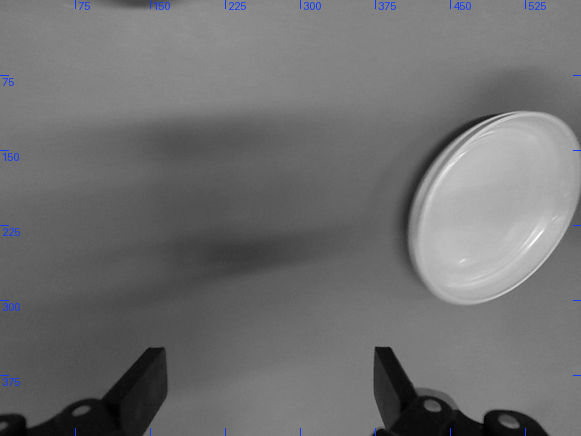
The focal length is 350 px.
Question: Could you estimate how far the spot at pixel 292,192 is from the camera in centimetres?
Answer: 30.5 cm.

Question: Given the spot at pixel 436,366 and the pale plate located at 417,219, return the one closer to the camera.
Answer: The pale plate located at 417,219.

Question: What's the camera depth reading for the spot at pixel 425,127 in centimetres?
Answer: 31.7 cm.

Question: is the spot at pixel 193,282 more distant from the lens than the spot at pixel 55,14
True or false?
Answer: True.

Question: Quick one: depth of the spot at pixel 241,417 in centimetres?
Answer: 38.6 cm.

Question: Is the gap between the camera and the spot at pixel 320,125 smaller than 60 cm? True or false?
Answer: True.

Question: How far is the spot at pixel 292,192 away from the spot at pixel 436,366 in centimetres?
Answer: 30.9 cm.

